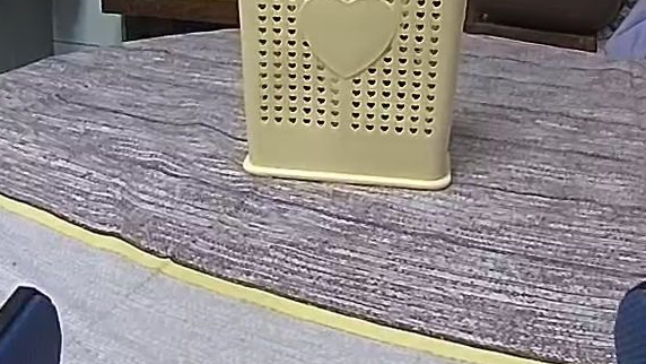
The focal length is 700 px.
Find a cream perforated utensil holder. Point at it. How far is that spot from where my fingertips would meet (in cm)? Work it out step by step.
Where the fingertips would meet: pixel (343, 284), depth ≈ 12.9 cm
Cream perforated utensil holder: pixel (350, 23), depth ≈ 40.3 cm
Ahead = object depth − fingertip depth = 40.3 − 12.9 = 27.4 cm
Right of the fingertips ≈ 0.6 cm
Down from the fingertips ≈ -7.7 cm
Distance = √(ahead² + right² + down²) = √(27.4² + 0.6² + (-7.7)²) = 28.5 cm
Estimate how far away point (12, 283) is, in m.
0.305
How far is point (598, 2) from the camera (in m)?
0.890
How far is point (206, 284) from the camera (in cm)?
31.9
